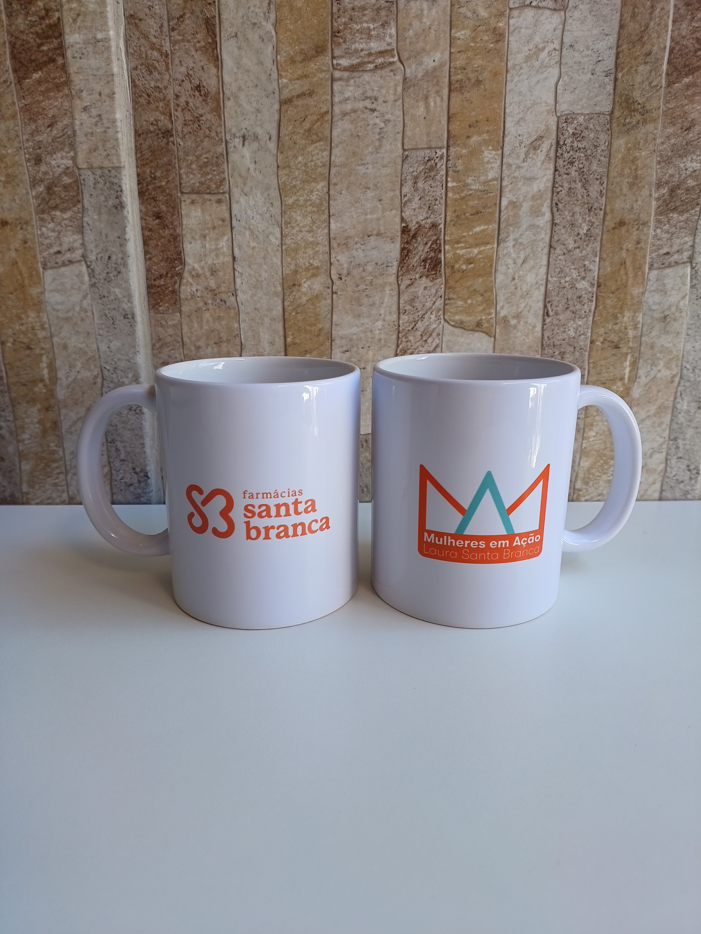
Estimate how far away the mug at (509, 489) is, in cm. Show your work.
Endpoints: (505, 354), (505, 626)
Physical span ≈ 11.6 cm
Apparent span = 626 - 354 = 272 px
Focal length ≈ 620 px
Depth = focal length × physical span / apparent span = 620 × 11.6 / 272 = 26.4 cm
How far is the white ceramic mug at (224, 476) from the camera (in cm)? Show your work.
Endpoints: (78, 485), (358, 485)
Physical span ≈ 11.8 cm
Apparent span = 358 - 78 = 280 px
Depth = focal length × physical span / apparent span = 620 × 11.8 / 280 = 26.1 cm
